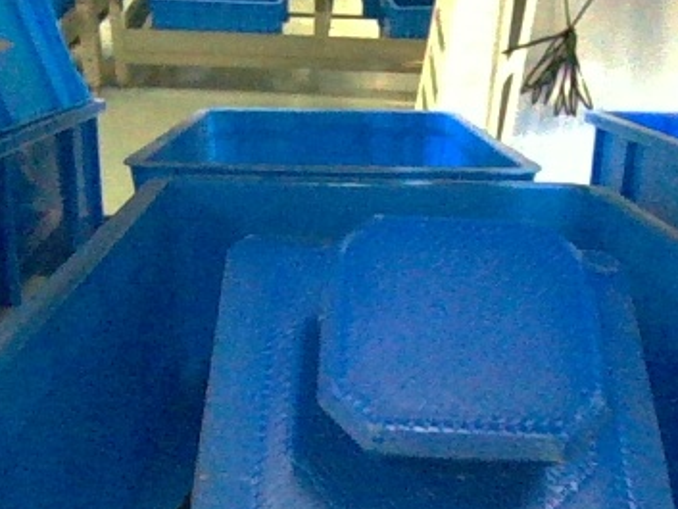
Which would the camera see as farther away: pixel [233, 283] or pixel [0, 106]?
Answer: pixel [0, 106]
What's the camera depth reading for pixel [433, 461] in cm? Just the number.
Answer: 5.9
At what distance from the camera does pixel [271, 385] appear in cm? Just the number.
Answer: 6.8
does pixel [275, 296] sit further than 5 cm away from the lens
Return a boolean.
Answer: True
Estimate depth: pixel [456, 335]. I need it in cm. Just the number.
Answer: 6.3
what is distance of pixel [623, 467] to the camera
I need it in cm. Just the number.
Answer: 6.4
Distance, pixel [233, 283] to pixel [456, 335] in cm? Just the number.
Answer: 2.4
